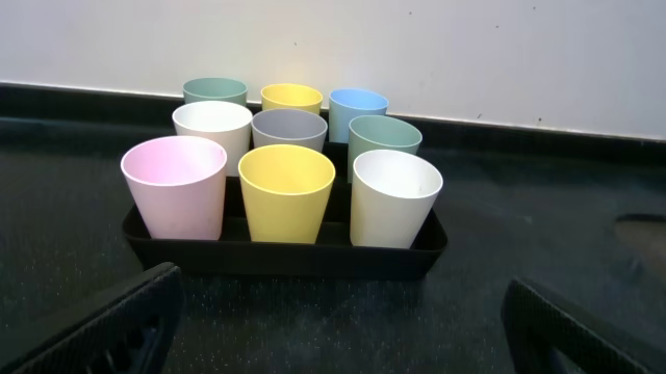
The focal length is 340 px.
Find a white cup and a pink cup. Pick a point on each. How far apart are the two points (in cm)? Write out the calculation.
White cup: at (393, 197), depth ≈ 24.4 cm
Pink cup: at (175, 187), depth ≈ 23.1 cm
Difference in the image plane ≈ 15.2 cm
Depth difference = 24.4 − 23.1 = 1.3 cm
Distance = √(difference in the image plane² + depth difference²) = √(15.2² + 1.3²) = 15.3 cm
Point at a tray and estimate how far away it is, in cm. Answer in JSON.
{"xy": [281, 258], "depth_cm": 26.6}
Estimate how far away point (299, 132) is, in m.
0.365
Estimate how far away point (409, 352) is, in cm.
23.9
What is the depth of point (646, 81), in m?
0.493
